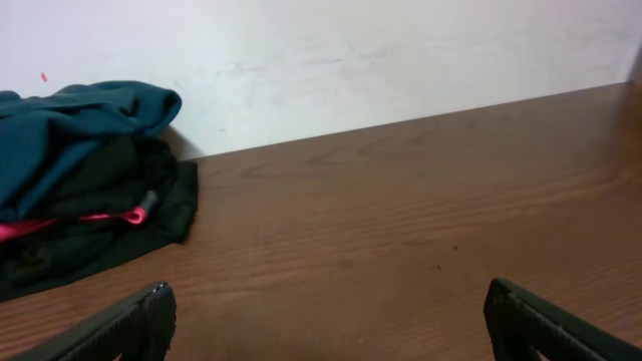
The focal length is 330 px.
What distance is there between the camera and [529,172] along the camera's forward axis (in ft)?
1.594

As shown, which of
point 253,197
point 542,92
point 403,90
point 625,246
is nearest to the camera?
point 625,246

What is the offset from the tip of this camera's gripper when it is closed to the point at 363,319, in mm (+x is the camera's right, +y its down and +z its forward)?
(36, 88, 190)

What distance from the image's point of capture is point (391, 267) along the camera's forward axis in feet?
1.105

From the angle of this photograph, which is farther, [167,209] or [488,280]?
[167,209]

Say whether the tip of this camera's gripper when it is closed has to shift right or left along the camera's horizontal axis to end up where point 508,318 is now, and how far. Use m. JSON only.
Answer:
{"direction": "right", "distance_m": 0.043}

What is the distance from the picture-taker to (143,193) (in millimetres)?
369

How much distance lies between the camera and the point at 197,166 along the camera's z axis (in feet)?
1.697

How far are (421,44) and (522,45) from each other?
253mm

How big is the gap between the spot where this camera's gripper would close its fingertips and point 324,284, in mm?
238

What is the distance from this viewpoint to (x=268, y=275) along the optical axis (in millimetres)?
336

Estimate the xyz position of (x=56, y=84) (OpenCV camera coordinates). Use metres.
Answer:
(-0.396, -0.143, 0.477)

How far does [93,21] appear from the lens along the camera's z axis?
0.457 metres

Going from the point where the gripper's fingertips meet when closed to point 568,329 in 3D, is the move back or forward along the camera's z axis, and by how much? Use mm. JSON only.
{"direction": "back", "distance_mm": 34}

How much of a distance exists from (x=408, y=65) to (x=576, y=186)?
1.161 feet

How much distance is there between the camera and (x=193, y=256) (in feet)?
1.208

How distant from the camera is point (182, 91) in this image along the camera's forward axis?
0.534 metres

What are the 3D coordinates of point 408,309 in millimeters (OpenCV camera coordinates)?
(76, 116, 292)

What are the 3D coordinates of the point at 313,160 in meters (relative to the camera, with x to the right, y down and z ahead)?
(-0.018, -0.034, 0.559)

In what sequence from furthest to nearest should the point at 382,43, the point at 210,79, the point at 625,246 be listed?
1. the point at 382,43
2. the point at 210,79
3. the point at 625,246

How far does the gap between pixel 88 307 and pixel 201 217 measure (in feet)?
0.508

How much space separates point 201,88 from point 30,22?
0.744ft

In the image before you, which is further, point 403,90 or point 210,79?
point 403,90

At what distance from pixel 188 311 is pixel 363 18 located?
52.6 centimetres

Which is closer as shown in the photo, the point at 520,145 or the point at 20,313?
the point at 20,313

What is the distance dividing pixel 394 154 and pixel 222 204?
0.965ft

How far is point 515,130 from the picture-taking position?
621 mm
